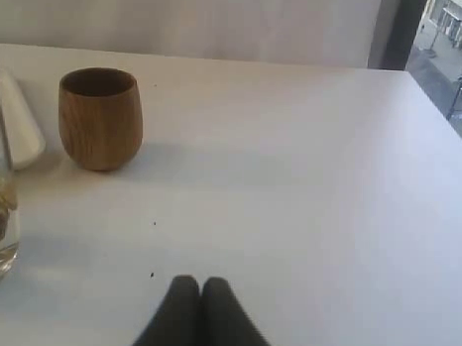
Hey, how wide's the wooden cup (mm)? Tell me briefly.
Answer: The wooden cup: about 74 millimeters.
